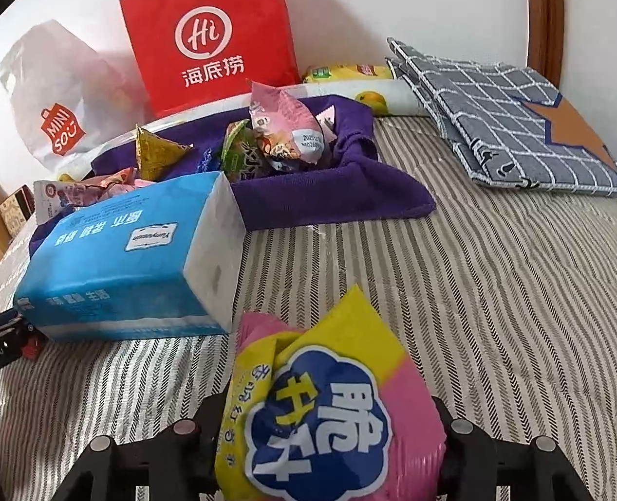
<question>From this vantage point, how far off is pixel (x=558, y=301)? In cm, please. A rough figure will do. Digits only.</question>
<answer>13</answer>
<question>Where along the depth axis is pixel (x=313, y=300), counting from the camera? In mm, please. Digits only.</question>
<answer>161</answer>
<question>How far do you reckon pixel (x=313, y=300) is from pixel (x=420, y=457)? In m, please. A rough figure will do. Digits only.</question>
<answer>0.11</answer>
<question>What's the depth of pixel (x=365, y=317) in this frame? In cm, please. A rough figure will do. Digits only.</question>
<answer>9</answer>
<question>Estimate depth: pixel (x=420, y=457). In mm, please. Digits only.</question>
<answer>60</answer>
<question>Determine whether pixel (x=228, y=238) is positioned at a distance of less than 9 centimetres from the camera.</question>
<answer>no</answer>
